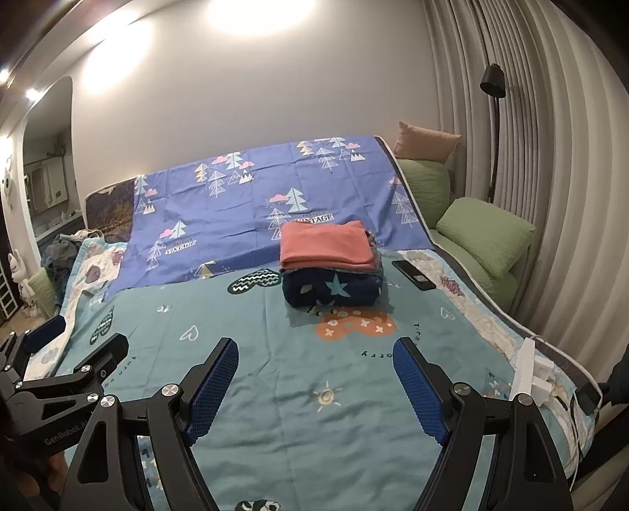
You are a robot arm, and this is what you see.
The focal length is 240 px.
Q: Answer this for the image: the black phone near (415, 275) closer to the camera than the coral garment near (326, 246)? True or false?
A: False.
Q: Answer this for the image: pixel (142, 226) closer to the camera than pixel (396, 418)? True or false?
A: False.
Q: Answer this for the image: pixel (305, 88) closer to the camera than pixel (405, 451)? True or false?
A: False.
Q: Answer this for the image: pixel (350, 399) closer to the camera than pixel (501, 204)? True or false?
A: True.
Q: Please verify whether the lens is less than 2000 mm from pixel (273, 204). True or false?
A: True.
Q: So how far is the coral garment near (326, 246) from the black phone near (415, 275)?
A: Roughly 345 mm.
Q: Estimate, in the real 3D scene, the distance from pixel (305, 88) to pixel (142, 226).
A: Roughly 1214 mm.
